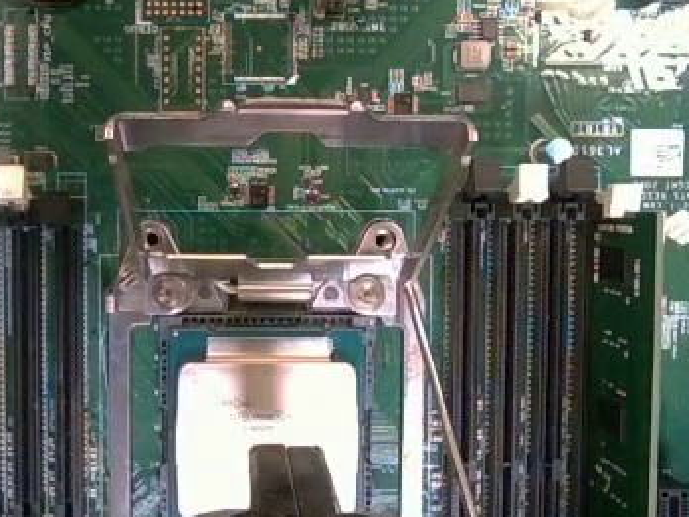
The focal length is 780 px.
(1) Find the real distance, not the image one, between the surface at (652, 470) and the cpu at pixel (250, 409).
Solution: The straight-line distance between the surface at (652, 470) and the cpu at pixel (250, 409) is 3.4 in.
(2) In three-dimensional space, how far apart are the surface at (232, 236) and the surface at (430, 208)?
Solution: A straight line from the surface at (232, 236) to the surface at (430, 208) would be 1.9 in long.
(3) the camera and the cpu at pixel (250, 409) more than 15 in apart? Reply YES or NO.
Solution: NO
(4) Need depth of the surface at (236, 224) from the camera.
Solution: The distance from the camera to the surface at (236, 224) is 7.4 in.
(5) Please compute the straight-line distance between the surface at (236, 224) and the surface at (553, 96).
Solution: Between the surface at (236, 224) and the surface at (553, 96), the distance is 3.3 in.
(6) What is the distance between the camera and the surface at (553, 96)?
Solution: The depth of the surface at (553, 96) is 7.7 in.
